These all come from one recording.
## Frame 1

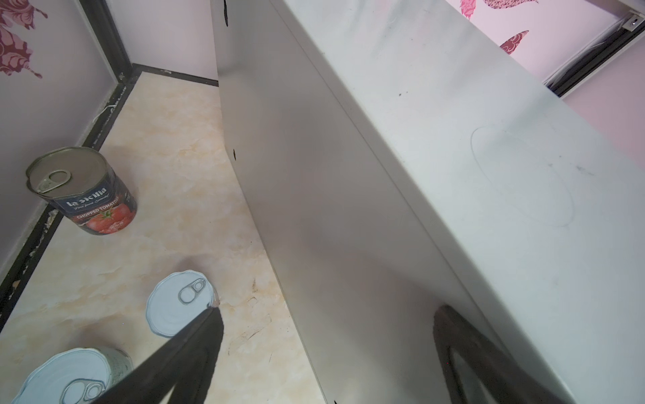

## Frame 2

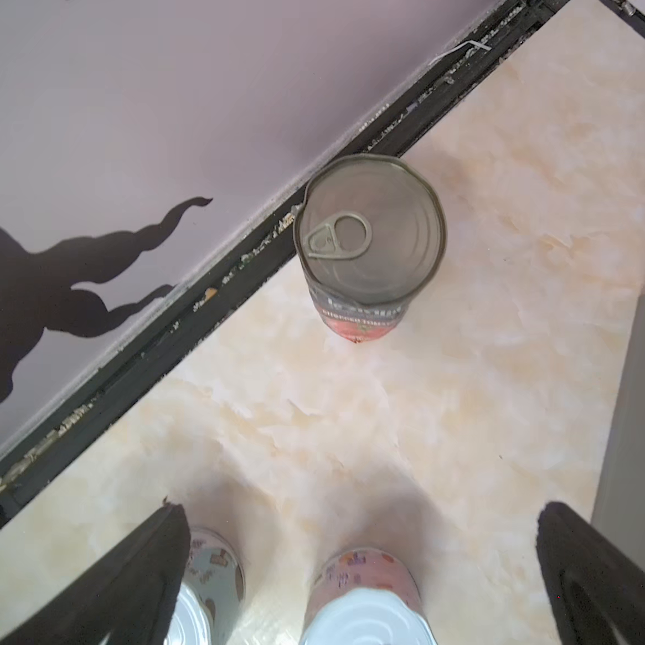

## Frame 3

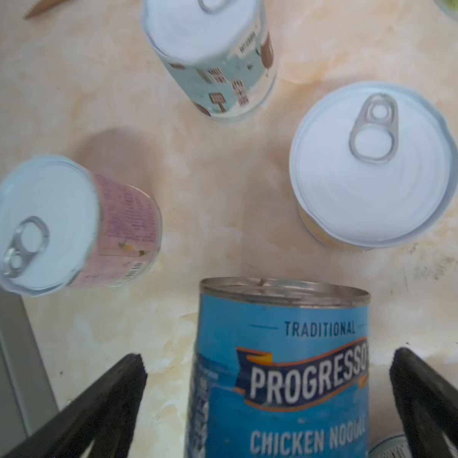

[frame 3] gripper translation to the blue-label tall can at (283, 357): 0.007m right, then 0.005m up, then 0.001m back
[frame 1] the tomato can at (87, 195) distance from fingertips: 0.354m
